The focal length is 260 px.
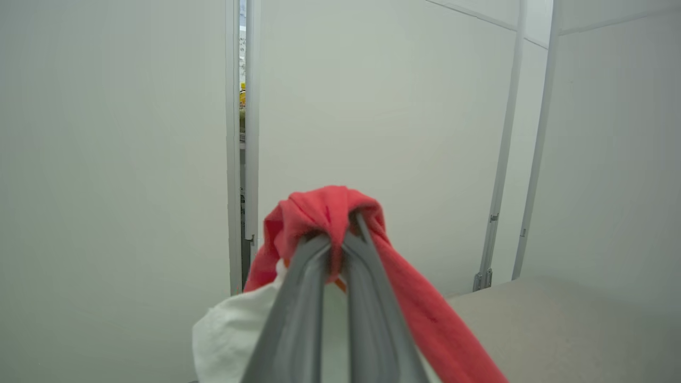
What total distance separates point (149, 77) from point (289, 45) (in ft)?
1.092

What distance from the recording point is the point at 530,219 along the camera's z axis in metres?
1.034

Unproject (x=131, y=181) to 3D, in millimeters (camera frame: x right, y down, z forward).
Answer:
(-471, -18, 577)

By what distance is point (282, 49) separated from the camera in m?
0.657

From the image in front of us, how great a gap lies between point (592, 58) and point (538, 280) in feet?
2.500

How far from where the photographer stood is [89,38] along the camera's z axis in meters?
0.497

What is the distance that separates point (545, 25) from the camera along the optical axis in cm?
99.9

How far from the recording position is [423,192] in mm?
953

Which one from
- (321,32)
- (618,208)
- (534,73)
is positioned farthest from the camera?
(534,73)

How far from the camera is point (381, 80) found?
786mm

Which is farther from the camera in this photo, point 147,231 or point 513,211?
point 513,211

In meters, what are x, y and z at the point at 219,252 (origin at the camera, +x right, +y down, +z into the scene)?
(-0.319, 0.170, 0.697)

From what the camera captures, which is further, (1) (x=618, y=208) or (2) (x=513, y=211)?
(2) (x=513, y=211)

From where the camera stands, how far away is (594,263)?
81.9 centimetres

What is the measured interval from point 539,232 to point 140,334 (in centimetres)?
136.4

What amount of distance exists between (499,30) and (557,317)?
3.188ft

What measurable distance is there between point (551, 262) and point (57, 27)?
1.570 m

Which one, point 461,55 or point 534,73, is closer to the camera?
point 461,55

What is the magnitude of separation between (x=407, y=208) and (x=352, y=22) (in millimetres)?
617

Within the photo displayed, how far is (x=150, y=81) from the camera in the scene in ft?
1.838

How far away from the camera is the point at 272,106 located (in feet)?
2.225

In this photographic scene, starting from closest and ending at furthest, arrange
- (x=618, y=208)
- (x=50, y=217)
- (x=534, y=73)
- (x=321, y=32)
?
(x=50, y=217) → (x=321, y=32) → (x=618, y=208) → (x=534, y=73)

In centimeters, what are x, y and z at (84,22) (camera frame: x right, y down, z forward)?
(-51.3, -33.9, 48.8)
